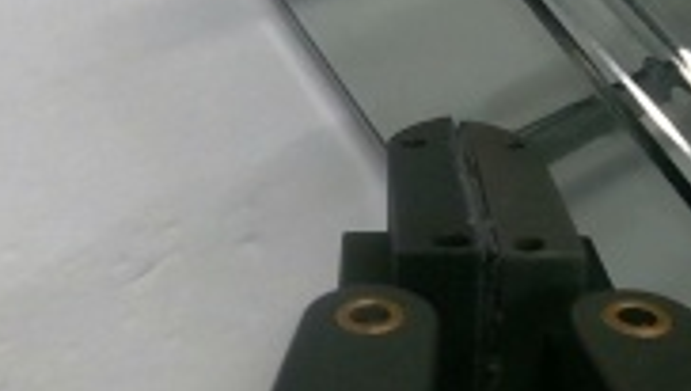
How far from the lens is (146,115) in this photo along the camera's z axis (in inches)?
4.80

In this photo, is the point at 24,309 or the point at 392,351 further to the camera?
the point at 24,309

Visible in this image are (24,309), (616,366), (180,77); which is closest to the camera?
(616,366)

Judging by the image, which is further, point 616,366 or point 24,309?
point 24,309

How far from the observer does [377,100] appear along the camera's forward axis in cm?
13.0

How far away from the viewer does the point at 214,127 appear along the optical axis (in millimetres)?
124

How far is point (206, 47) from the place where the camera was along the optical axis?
130 millimetres

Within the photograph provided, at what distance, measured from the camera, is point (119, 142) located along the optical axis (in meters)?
0.12

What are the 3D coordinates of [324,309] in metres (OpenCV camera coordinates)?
(-0.002, 0.011, 0.077)

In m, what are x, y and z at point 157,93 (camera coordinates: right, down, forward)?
(-0.027, -0.015, 0.124)

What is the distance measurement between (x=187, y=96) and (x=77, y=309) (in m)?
0.04

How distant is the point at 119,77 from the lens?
124 millimetres

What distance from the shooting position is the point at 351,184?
0.408ft

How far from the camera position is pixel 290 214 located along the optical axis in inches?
4.71

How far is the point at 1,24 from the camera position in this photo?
12.4cm

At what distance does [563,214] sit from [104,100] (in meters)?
0.07

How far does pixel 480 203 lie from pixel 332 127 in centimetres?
4.3

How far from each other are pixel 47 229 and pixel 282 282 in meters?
0.03

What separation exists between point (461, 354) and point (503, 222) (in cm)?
1.4

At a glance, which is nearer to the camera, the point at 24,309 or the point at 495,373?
the point at 495,373

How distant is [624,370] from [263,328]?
0.06 meters

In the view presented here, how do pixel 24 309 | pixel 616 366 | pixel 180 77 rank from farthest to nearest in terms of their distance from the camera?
pixel 180 77
pixel 24 309
pixel 616 366

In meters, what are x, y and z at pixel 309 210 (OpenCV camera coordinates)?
(-0.005, 0.002, 0.120)
